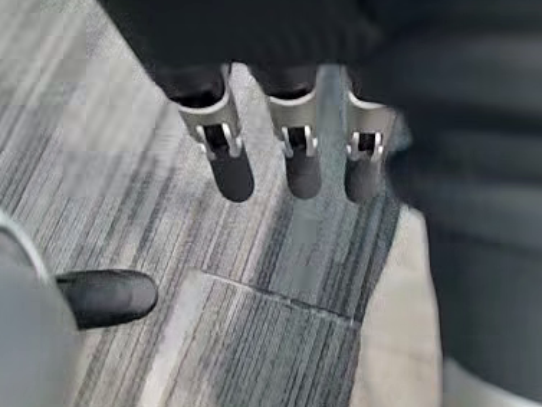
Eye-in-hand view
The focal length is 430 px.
the spot at (363,238) vs the spot at (288,79) closest - The spot at (288,79)
nearest pick (the spot at (237,350), the spot at (444,285)) - The spot at (444,285)
viewer distance to the spot at (466,364) - 6.7 centimetres
